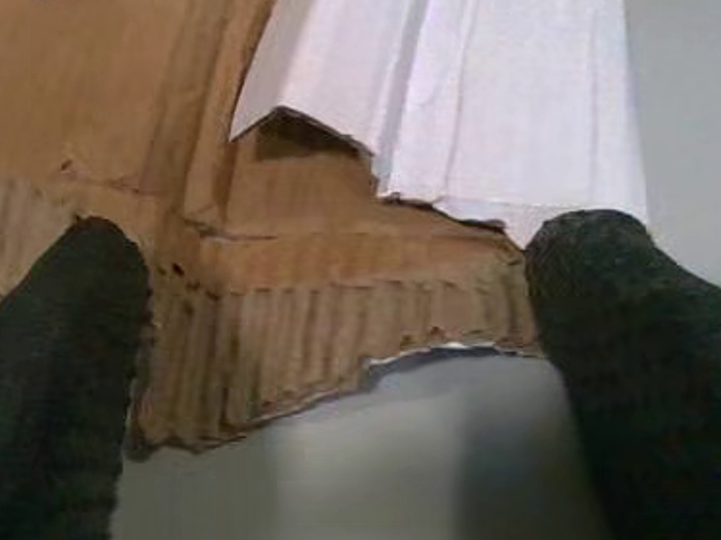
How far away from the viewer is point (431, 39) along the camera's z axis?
0.13m

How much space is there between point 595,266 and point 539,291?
15 millimetres

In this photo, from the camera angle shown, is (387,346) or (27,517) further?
(387,346)

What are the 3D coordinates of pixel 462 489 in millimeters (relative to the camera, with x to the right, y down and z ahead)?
(12, 25, 94)

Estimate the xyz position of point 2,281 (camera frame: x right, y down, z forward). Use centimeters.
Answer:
(-5.1, 0.2, 10.7)

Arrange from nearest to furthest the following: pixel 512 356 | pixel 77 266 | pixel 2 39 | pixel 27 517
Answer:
pixel 27 517 → pixel 77 266 → pixel 512 356 → pixel 2 39

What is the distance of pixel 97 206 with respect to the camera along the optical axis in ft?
0.36

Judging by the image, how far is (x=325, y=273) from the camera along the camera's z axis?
10.6 centimetres

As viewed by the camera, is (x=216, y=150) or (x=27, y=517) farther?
(x=216, y=150)

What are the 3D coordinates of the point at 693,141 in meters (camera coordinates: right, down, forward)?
(0.052, -0.020, 0.126)

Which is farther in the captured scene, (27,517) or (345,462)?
(345,462)

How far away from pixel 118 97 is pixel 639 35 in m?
0.09

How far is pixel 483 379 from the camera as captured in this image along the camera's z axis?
10.3cm

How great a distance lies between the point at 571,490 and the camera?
94 mm

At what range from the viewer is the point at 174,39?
134mm

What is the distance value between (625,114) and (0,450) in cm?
10.3

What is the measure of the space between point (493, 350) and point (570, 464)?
0.055 feet

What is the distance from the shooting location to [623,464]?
8.2cm

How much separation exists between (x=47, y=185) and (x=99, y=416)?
5.1 centimetres

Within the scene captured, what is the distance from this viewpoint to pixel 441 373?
104 mm

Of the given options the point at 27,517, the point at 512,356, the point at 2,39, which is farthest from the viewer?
the point at 2,39

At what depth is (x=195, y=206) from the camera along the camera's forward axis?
0.372 ft

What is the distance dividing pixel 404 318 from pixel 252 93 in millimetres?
47
